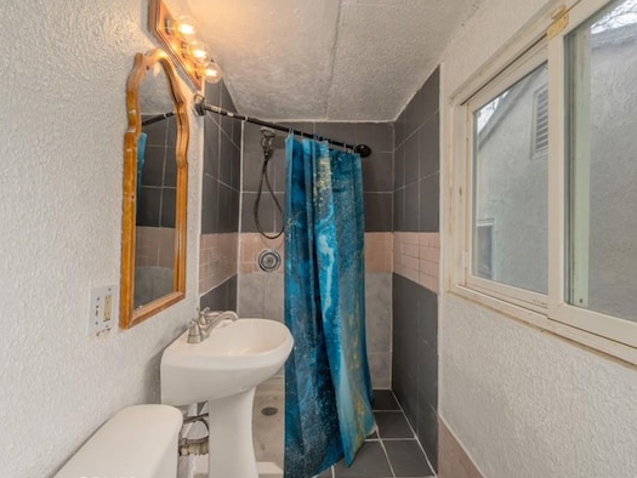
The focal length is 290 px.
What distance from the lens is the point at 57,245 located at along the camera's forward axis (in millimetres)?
604

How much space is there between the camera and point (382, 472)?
1.52 meters

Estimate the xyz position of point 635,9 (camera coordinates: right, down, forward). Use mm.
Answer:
(773, -561, 706)

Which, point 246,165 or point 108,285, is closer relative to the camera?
point 108,285

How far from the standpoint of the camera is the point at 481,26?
45.7 inches

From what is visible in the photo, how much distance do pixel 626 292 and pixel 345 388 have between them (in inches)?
52.4

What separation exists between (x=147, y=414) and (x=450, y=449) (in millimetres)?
1309

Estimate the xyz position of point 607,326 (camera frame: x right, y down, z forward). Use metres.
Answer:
(0.69, 0.21, 0.69)

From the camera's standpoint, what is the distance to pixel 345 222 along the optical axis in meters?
1.91

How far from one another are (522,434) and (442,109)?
1.42m

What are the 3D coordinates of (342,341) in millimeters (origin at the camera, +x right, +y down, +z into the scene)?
(143, 595, 1698)

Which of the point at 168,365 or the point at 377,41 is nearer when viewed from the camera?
the point at 168,365

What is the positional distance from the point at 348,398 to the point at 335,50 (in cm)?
186

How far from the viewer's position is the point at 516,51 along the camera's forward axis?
101 centimetres

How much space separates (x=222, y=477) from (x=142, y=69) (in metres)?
1.48

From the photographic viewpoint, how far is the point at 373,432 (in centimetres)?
180

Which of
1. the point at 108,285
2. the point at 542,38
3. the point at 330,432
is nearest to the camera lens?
the point at 108,285

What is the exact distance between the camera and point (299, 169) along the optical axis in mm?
1722

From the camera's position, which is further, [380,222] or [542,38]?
[380,222]

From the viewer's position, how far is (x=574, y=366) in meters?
0.75

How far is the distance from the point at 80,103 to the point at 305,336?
1363 mm

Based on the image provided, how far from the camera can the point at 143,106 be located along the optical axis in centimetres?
89

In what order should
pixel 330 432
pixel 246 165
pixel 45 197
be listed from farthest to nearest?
pixel 246 165 > pixel 330 432 > pixel 45 197
